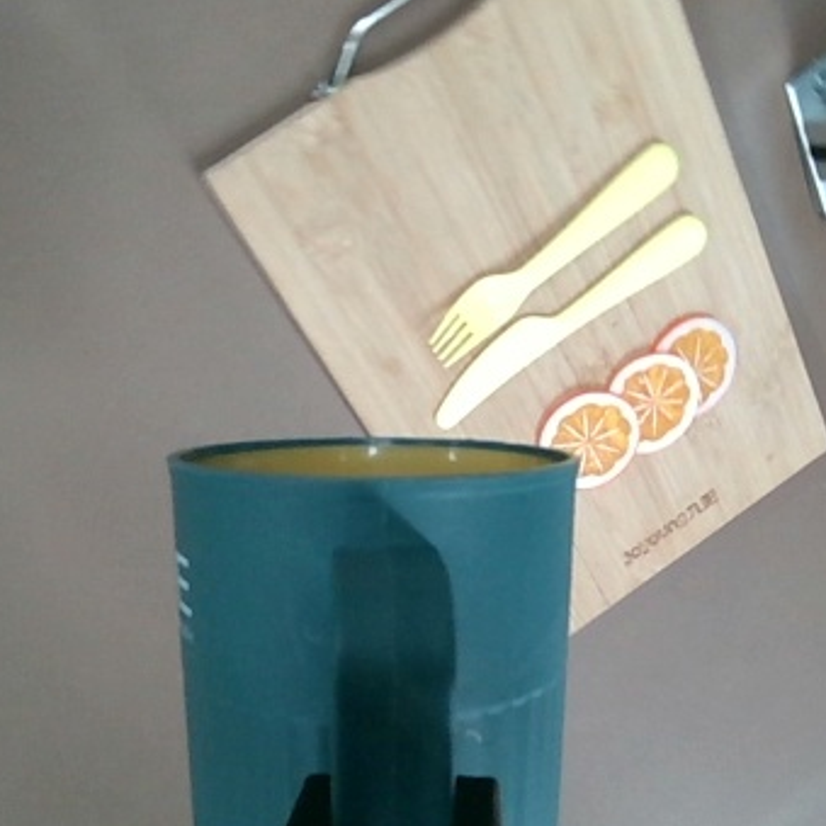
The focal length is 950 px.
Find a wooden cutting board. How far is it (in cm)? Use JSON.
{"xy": [419, 180], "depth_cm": 44.1}
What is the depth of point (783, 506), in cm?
61.6
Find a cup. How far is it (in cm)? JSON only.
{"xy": [377, 581], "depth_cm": 13.4}
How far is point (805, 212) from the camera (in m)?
0.535
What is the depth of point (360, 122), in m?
0.422
